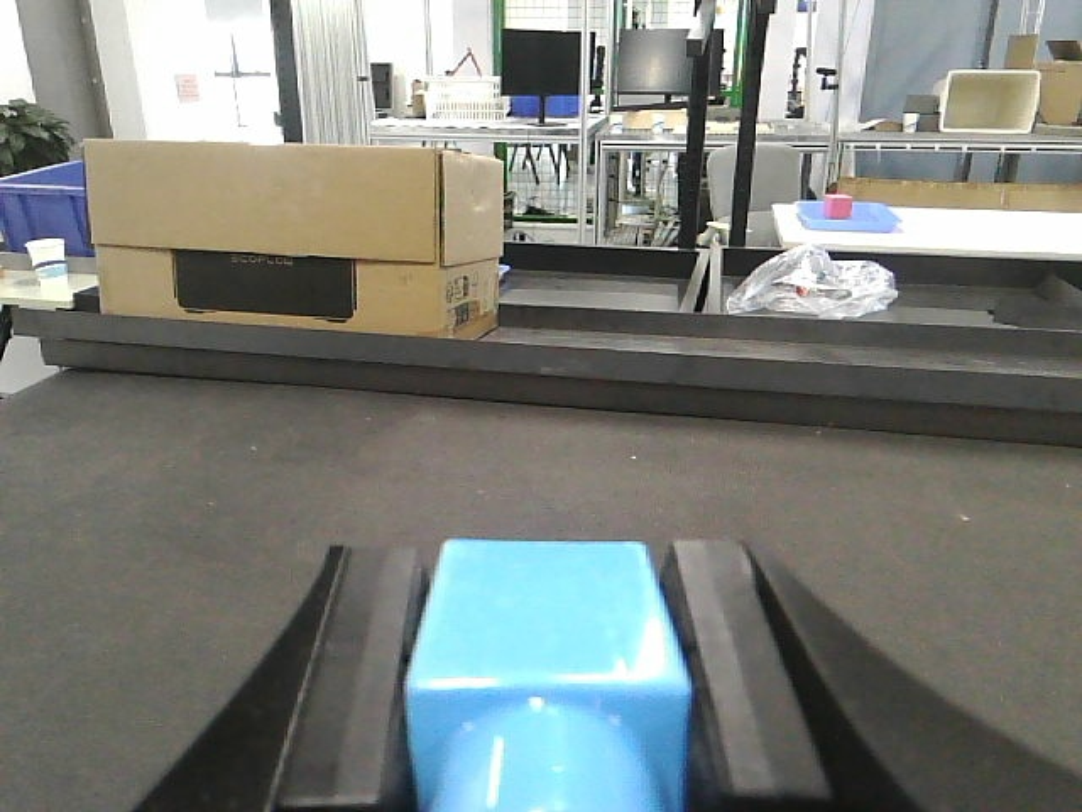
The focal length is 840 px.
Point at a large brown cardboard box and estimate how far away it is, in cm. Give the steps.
Position in the image: (295, 235)
Opposite edges: (92, 232), (501, 244)
Span in the image = √((501 - 92)² + (244 - 232)²) = 409 px
Actual span ≈ 50.5 cm
Depth = focal length × actual span / span in the image = 840 × 50.5 / 409 = 103.7 cm
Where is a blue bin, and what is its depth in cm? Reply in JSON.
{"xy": [43, 202], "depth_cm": 165.3}
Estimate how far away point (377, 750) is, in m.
0.078
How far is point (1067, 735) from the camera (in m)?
0.506
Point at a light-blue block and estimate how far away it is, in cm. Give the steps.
Position in the image: (550, 684)
Opposite edges: (408, 675), (687, 675)
Span in the image = 687 - 408 = 279 px
Actual span ≈ 2.9 cm
Depth = focal length × actual span / span in the image = 840 × 2.9 / 279 = 8.7 cm
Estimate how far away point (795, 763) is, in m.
0.078
